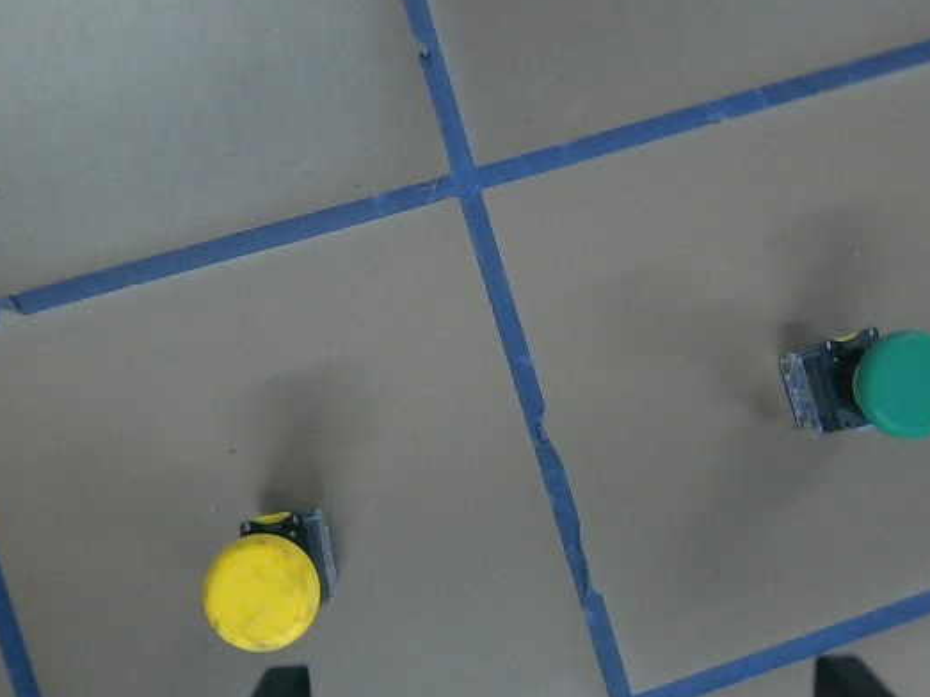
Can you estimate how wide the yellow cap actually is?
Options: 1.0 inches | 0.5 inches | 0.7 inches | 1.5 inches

1.5 inches

